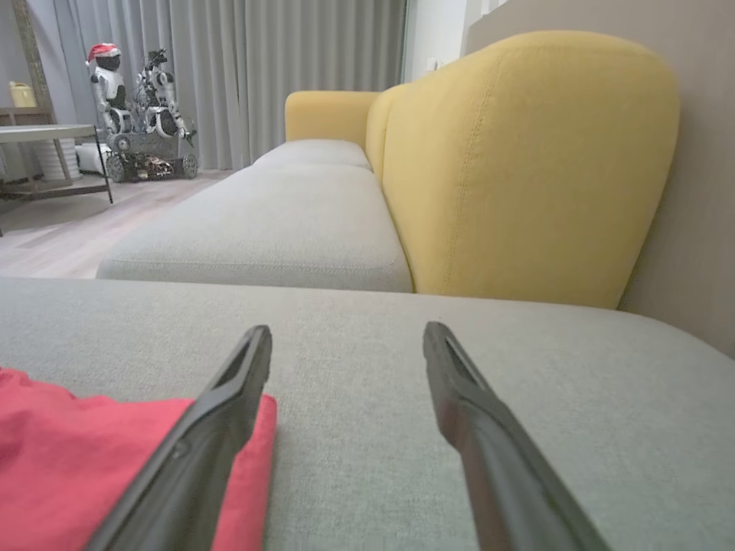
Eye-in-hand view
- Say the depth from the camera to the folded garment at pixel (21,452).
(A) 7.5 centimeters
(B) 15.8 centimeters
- (B)
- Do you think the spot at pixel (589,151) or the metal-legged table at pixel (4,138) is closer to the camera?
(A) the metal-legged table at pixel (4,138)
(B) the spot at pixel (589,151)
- (B)
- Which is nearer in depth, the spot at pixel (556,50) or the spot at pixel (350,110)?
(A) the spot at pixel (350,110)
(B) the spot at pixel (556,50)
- (B)
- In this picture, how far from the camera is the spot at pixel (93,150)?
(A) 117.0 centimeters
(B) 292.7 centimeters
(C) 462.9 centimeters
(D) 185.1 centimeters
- (B)
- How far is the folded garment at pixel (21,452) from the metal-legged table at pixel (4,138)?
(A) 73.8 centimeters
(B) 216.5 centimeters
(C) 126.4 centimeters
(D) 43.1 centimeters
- (B)
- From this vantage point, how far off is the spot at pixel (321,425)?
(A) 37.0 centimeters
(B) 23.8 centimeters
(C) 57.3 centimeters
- (B)
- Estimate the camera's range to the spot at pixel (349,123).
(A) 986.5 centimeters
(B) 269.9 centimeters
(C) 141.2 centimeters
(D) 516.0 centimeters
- (B)
